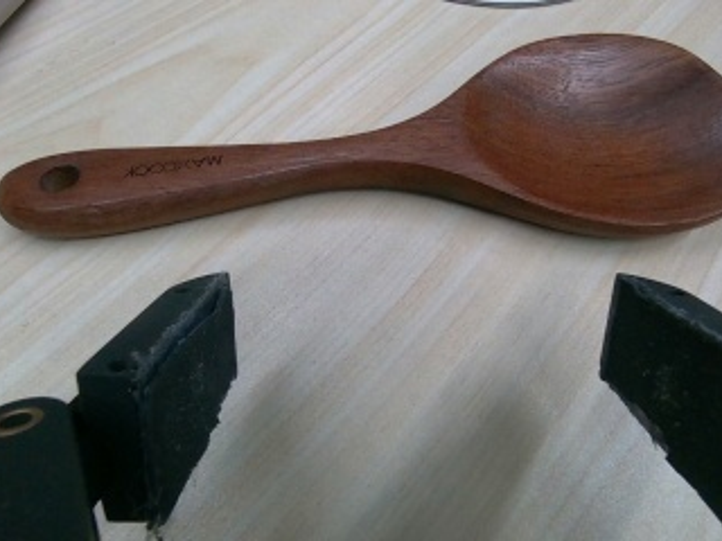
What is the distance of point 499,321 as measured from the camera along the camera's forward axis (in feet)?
0.42

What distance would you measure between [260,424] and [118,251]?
6.2 cm

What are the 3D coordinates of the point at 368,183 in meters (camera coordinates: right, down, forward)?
(0.002, -0.025, 0.140)

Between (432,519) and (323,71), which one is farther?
(323,71)

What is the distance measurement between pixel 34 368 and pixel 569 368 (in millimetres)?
130

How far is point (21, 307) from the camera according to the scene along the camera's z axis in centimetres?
12.6

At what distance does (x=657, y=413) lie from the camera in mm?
78

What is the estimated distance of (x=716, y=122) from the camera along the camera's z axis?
0.478ft

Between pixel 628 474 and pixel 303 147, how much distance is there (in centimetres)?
11.5

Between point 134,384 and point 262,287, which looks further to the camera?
point 262,287

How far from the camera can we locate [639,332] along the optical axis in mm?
81

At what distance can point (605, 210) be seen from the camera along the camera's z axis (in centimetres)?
13.0

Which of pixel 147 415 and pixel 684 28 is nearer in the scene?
pixel 147 415

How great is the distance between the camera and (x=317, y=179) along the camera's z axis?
0.446 ft

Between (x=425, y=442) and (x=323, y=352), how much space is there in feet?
0.11

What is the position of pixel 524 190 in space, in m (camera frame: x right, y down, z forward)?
(0.044, -0.022, 0.131)

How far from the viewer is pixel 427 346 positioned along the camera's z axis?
0.12m

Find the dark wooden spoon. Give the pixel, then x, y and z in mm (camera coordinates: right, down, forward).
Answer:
(407, 147), at (13, -34, 135)
